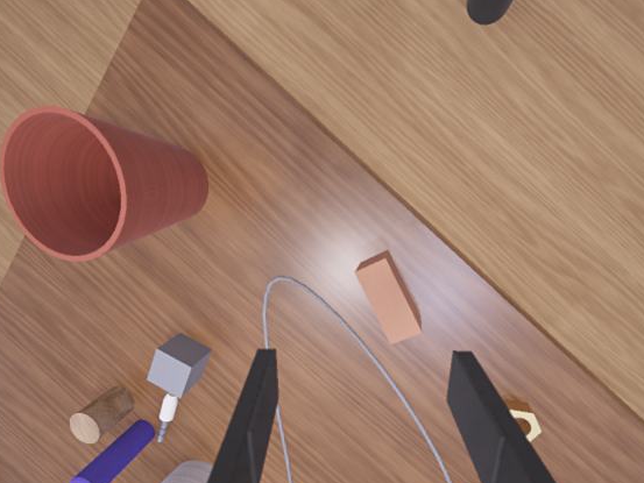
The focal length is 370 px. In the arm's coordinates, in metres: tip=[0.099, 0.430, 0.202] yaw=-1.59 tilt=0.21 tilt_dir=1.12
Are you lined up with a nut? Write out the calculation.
Nut: at (526, 413)
Going straight down, the gripper lands at: (384, 286)
Gap right in the image ≈ 0.100 m
Gap up in the image ≈ -0.091 m
Image right, in the arm's axes = (cos(yaw), sin(yaw)) = (cos(-1.59), sin(-1.59)) = (-0.019, -1.000)
Image up, in the arm's axes = (-sin(yaw), cos(yaw)) = (1.000, -0.019)
Move = gap right × image right + gap up × image up = 0.100 × (-0.019, -1.000) + (-0.091) × (1.000, -0.019) = (-0.093, -0.098) m
Goal = tip + move = (0.099, 0.430) + (-0.093, -0.098) = (0.006, 0.332) m
Length of the move = √((-0.093)² + (-0.098)²) = 0.135 m
Lined up (within 0.02 m)? 0.135 ≥ 0.02, so no
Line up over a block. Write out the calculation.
Block: at (389, 297)
Going straight down, the gripper lands at: (384, 286)
Gap right in the image ≈ 0.004 m
Gap up in the image ≈ -0.007 m
Image right, in the arm's axes = (cos(yaw), sin(yaw)) = (cos(-1.59), sin(-1.59)) = (-0.019, -1.000)
Image up, in the arm's axes = (-sin(yaw), cos(yaw)) = (1.000, -0.019)
Move = gap right × image right + gap up × image up = 0.004 × (-0.019, -1.000) + (-0.007) × (1.000, -0.019) = (-0.007, -0.004) m
Goal = tip + move = (0.099, 0.430) + (-0.007, -0.004) = (0.092, 0.426) m
Length of the move = √((-0.007)² + (-0.004)²) = 0.008 m
Lined up before moving (within 0.02 m)? 0.008 < 0.02, so yes
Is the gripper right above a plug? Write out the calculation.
Plug: at (167, 414)
Going straight down, the gripper lands at: (384, 286)
Gap right in the image ≈ -0.191 m
Gap up in the image ≈ -0.140 m
Image right, in the arm's axes = (cos(yaw), sin(yaw)) = (cos(-1.59), sin(-1.59)) = (-0.019, -1.000)
Image up, in the arm's axes = (-sin(yaw), cos(yaw)) = (1.000, -0.019)
Move = gap right × image right + gap up × image up = -0.191 × (-0.019, -1.000) + (-0.140) × (1.000, -0.019) = (-0.136, 0.194) m
Goal = tip + move = (0.099, 0.430) + (-0.136, 0.194) = (-0.037, 0.624) m
Length of the move = √((-0.136)² + 0.194²) = 0.237 m
Lined up (within 0.02 m)? 0.237 ≥ 0.02, so no
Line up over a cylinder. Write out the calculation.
Cylinder: at (101, 414)
Going straight down, the gripper lands at: (384, 286)
Gap right in the image ≈ -0.239 m
Gap up in the image ≈ -0.131 m
Image right, in the arm's axes = (cos(yaw), sin(yaw)) = (cos(-1.59), sin(-1.59)) = (-0.019, -1.000)
Image up, in the arm's axes = (-sin(yaw), cos(yaw)) = (1.000, -0.019)
Move = gap right × image right + gap up × image up = -0.239 × (-0.019, -1.000) + (-0.131) × (1.000, -0.019) = (-0.126, 0.241) m
Goal = tip + move = (0.099, 0.430) + (-0.126, 0.241) = (-0.027, 0.671) m
Length of the move = √((-0.126)² + 0.241²) = 0.272 m
Lined up before moving (within 0.02 m)? 0.272 ≥ 0.02, so no
